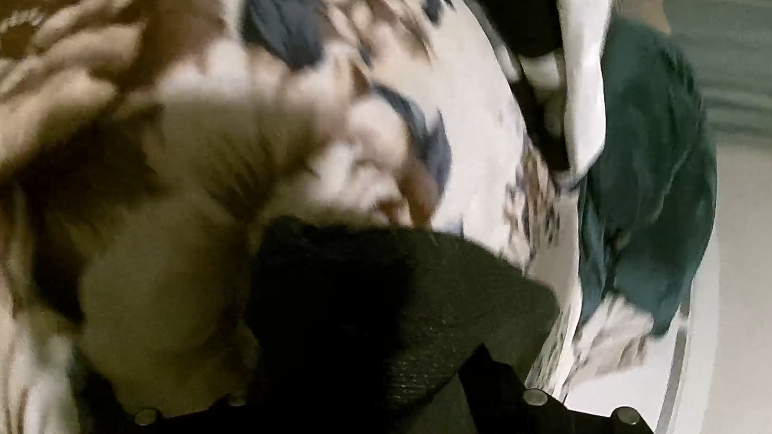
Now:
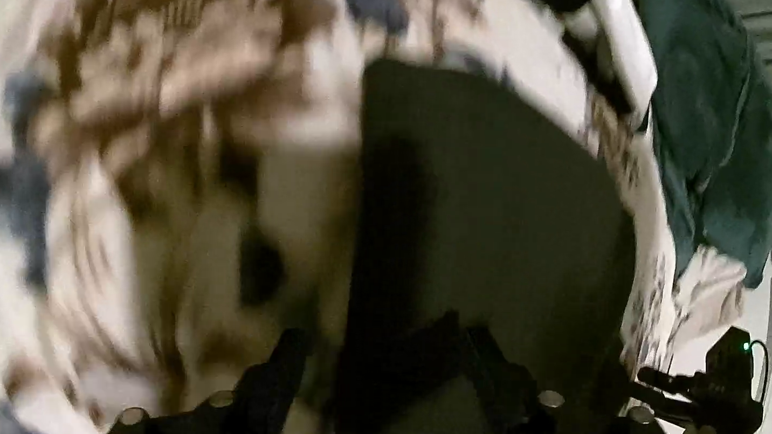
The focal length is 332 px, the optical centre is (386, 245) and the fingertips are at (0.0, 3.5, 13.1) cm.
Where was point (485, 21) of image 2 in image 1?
[431, 54]
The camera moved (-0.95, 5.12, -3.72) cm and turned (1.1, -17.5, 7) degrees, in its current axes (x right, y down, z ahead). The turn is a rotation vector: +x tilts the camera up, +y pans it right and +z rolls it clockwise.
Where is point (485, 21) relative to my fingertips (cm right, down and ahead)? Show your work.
Match in image 1: (431, 54)
Lens distortion: too large to triangulate
Estimated depth ≈ 20.0 cm
Right of the camera ≈ 7.4 cm
Down from the camera ≈ -16.9 cm
Offset = (right, down, depth) - fingertips = (7.4, -16.9, 20.0) - (0.0, 3.5, 13.1) = (7.4, -20.4, 6.9) cm
Would the fingertips close on that exact spot? no
